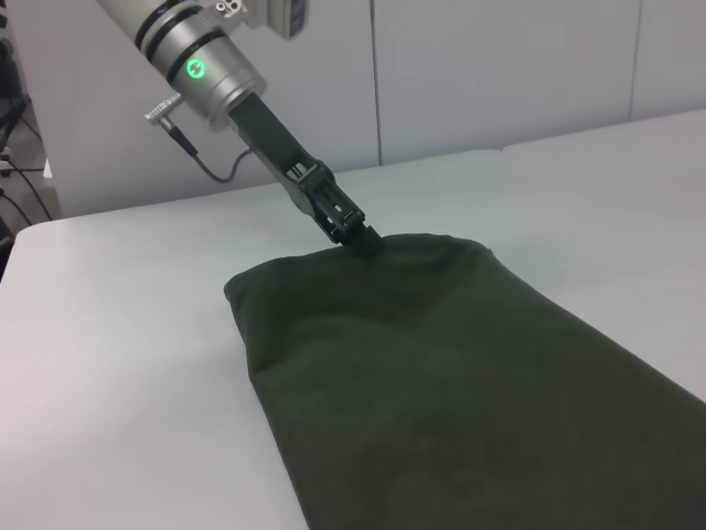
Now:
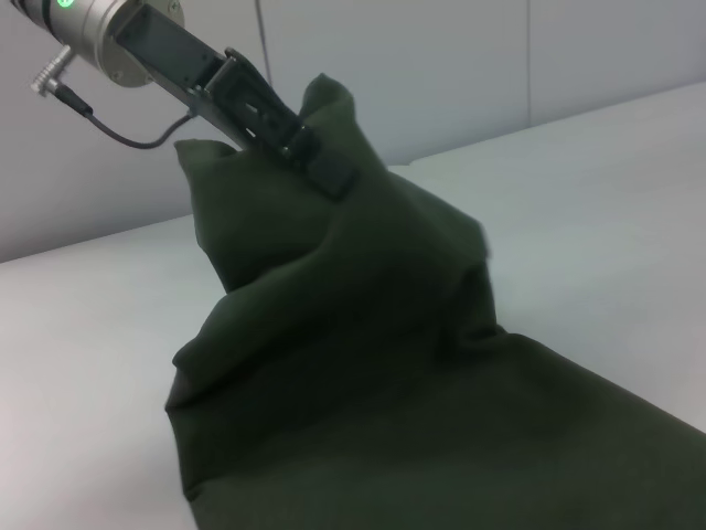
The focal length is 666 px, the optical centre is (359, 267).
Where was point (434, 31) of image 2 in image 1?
[542, 18]
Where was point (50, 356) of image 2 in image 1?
[159, 302]
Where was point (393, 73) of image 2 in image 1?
[495, 58]
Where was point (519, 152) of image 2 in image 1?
[616, 148]
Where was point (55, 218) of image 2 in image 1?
[164, 174]
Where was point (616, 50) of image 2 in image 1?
out of view
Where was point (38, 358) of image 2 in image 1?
[149, 303]
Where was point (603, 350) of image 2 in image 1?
[686, 357]
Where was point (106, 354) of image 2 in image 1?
[209, 307]
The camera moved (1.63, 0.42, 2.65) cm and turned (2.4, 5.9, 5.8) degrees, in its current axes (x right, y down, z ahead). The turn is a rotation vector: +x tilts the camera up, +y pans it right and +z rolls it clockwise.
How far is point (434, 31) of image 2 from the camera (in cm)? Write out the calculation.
Same point in image 1: (542, 18)
Lens distortion: small
Without the rotation = (542, 18) rotated by (-2.4, -5.9, -5.8) degrees = (444, 41)
Parallax in x = 444 - 434 = 10 px
Pixels from centre = 444 - 359 = 85 px
Depth = (focal length · move right - pixels from centre · move ahead) / parallax = (666 · 1.63 - 85 · 2.65) / 10 = (1085.58 - 225.25) / 10 = 860.33 / 10 = 86.0 cm
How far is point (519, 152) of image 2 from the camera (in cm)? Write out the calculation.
Same point in image 1: (616, 148)
Lens distortion: small
Without the rotation = (616, 148) rotated by (-2.4, -5.9, -5.8) degrees = (527, 159)
Parallax in x = 527 - 519 = 8 px, too small to triangulate
Depth ≈ 85.5 cm
